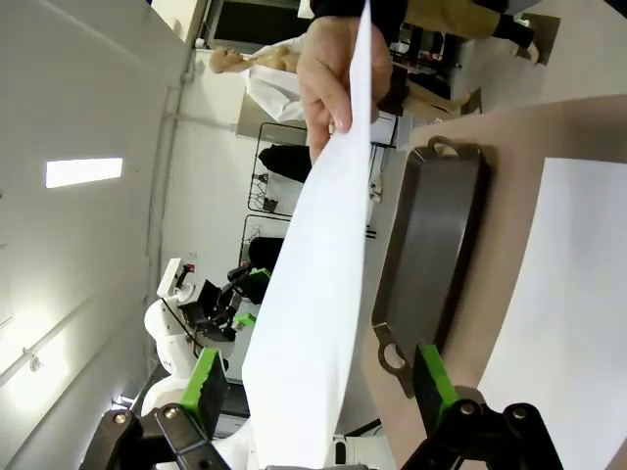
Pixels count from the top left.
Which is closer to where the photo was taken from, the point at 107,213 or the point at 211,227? the point at 107,213
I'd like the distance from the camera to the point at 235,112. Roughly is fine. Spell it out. four hundred four centimetres
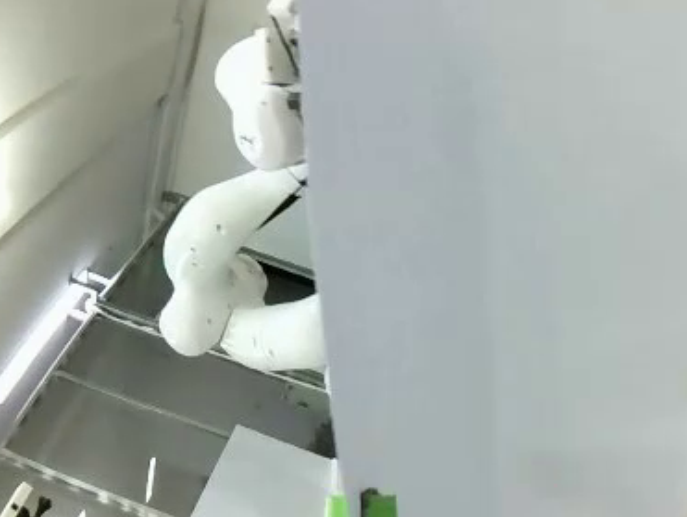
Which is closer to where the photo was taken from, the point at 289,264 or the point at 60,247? the point at 60,247
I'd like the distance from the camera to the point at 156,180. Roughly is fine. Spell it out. five hundred sixteen centimetres
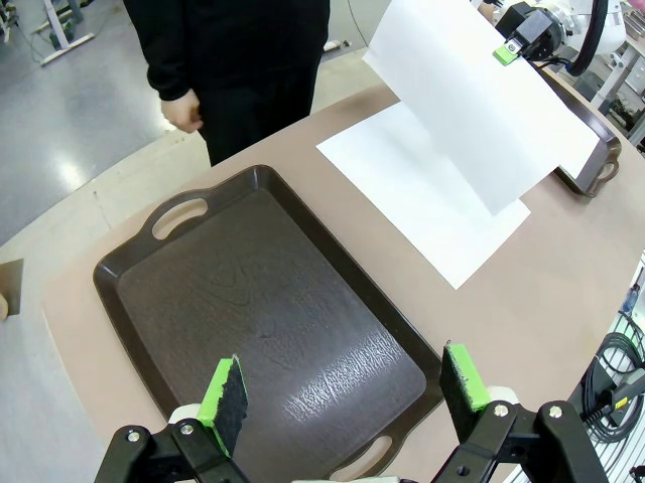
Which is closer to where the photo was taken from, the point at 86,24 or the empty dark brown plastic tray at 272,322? the empty dark brown plastic tray at 272,322
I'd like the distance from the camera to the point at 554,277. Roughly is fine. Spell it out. forty-eight centimetres
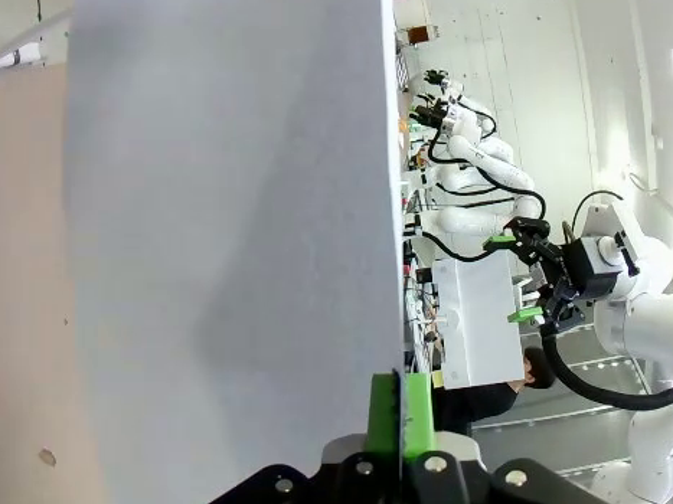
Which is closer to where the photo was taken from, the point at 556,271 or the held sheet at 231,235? the held sheet at 231,235
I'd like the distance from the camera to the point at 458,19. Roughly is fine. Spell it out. three hundred eighty centimetres
